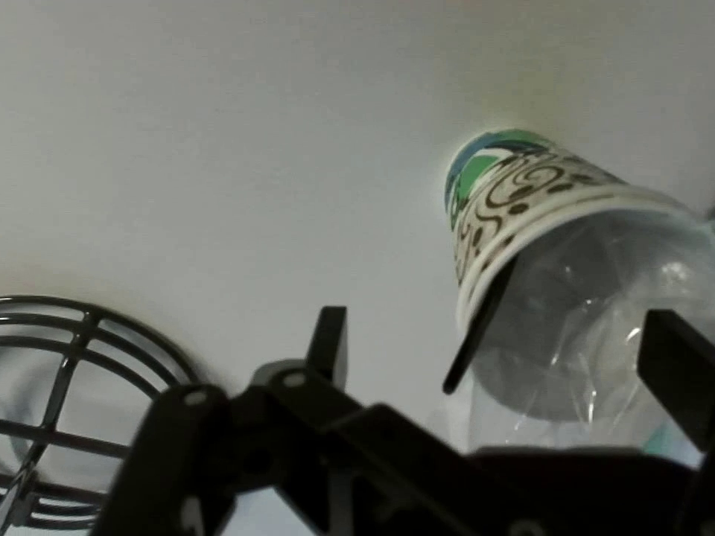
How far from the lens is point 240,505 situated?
0.41 m

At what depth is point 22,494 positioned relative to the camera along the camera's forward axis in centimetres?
31.9

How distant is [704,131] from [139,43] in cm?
27.1

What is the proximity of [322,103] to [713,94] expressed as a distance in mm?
190

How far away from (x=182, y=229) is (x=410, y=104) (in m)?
0.13

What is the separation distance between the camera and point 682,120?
0.26 metres

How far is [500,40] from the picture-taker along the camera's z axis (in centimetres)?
24.3

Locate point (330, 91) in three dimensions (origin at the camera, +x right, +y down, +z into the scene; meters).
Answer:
(-0.012, -0.081, 0.253)

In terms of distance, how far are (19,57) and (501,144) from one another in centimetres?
21.1

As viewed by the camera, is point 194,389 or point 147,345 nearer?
point 194,389

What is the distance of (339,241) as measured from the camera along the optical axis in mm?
294

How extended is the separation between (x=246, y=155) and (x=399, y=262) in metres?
0.10

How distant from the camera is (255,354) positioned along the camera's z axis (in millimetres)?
333

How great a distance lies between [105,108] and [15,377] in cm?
18.2

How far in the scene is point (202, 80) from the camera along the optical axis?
0.818 feet

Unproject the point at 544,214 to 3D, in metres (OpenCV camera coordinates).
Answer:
(0.058, -0.017, 0.168)

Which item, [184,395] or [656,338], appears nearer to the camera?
[184,395]

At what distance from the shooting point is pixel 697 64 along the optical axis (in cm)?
25.0

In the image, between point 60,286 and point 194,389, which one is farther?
point 60,286

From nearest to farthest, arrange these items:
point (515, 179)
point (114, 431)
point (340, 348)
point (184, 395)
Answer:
point (184, 395) → point (340, 348) → point (515, 179) → point (114, 431)

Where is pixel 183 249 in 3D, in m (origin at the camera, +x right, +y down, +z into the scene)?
(-0.091, -0.010, 0.294)

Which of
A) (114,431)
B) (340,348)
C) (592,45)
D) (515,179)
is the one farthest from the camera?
(114,431)

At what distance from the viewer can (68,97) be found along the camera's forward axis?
0.825ft
